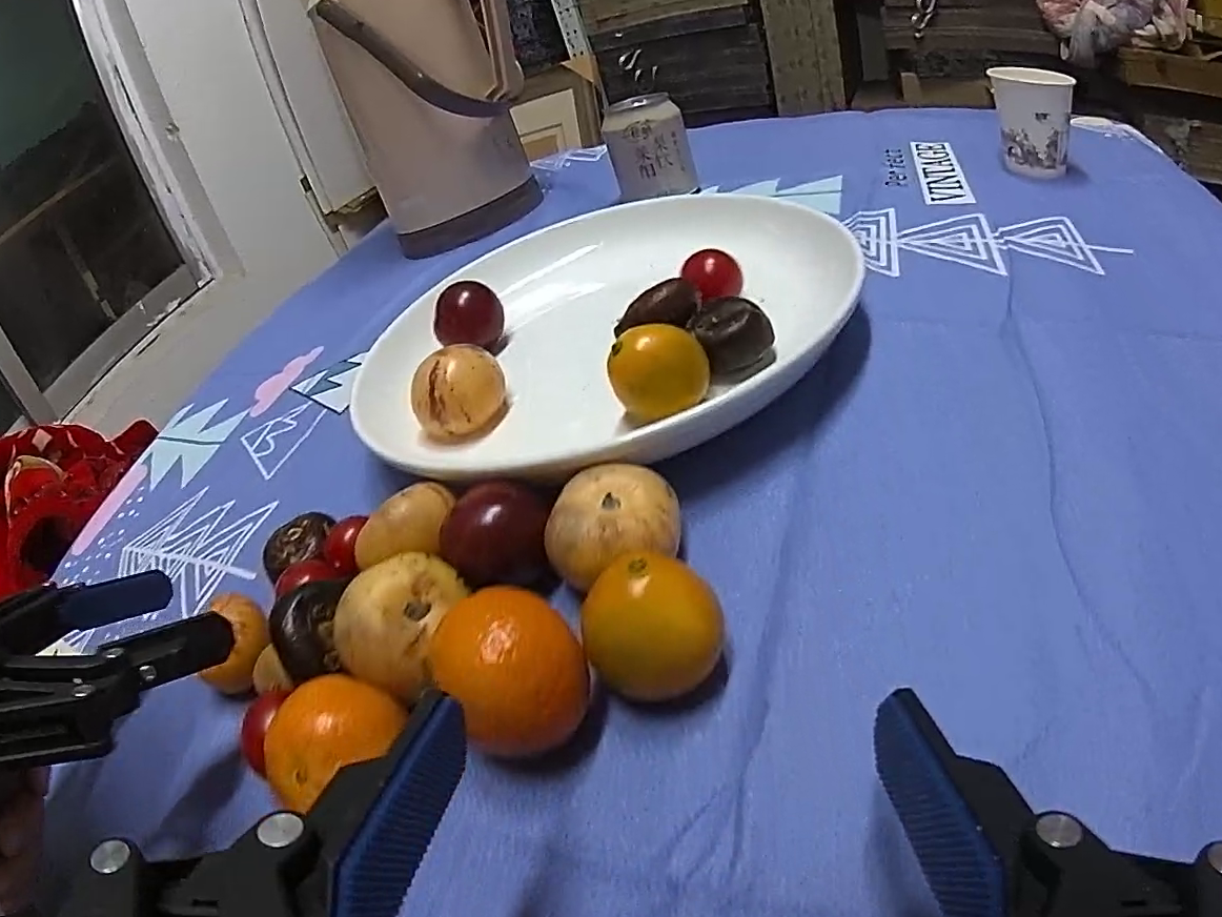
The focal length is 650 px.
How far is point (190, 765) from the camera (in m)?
0.20
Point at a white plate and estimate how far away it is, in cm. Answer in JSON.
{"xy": [564, 285], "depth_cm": 37.4}
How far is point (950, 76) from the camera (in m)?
1.01
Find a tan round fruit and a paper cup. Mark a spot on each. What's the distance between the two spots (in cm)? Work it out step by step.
Tan round fruit: at (616, 508), depth ≈ 19.7 cm
Paper cup: at (1032, 100), depth ≈ 34.0 cm
Difference across the image ≈ 42.2 cm
Depth difference = 34.0 − 19.7 = 14.3 cm
Total distance = √(difference across the image² + depth difference²) = √(42.2² + 14.3²) = 44.6 cm
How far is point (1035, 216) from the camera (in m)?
0.34
